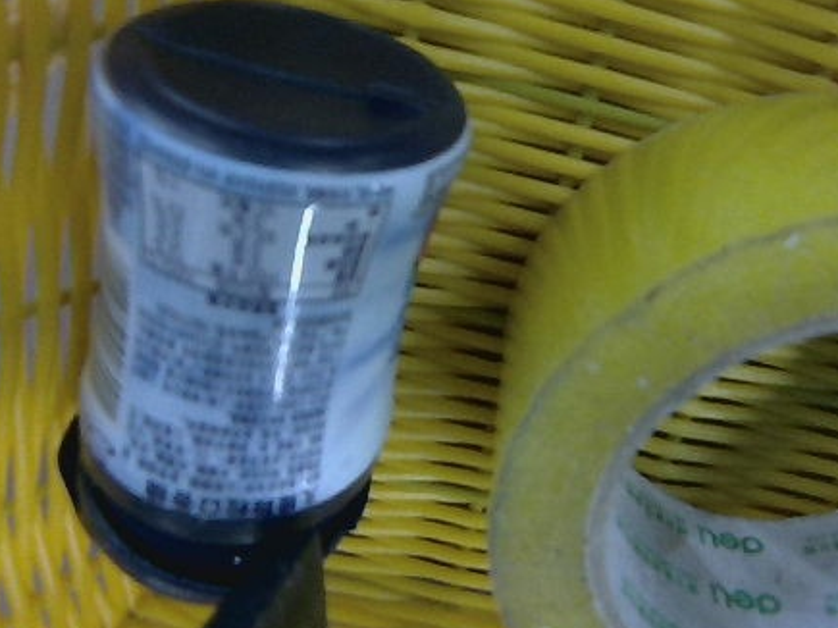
<question>To drag the tape at (x=775, y=220) toward the middle of the image, which side of it do you hold, left or right? Answer in JSON.</question>
<answer>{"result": "left"}</answer>
<question>If the goal is to get the tape at (x=775, y=220) nearer the photo's vertical midline, should I tap its right or left side? Answer in JSON.</question>
<answer>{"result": "right"}</answer>
